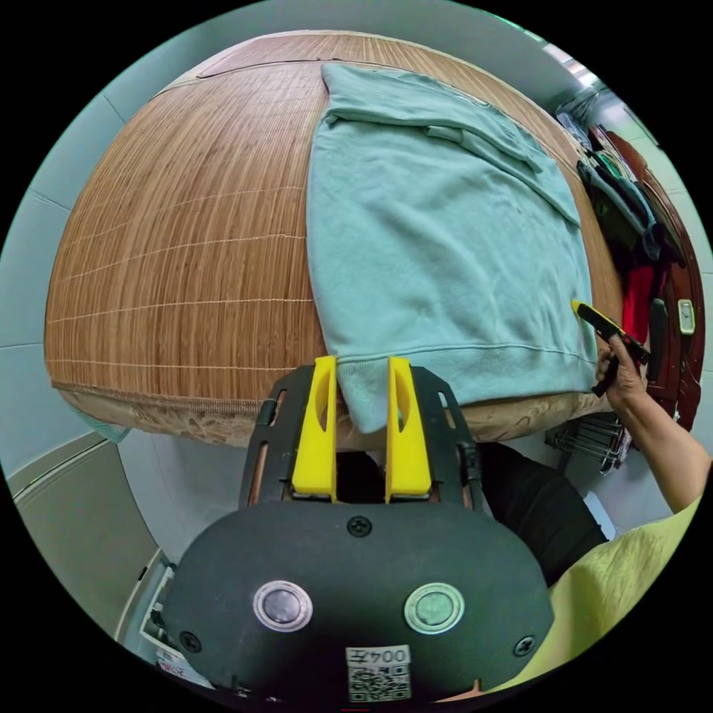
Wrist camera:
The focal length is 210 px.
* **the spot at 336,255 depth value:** 6.9 inches
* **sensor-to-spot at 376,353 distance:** 6.9 inches
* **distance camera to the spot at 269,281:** 7.0 inches
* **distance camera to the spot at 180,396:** 6.6 inches
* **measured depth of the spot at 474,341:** 8.0 inches
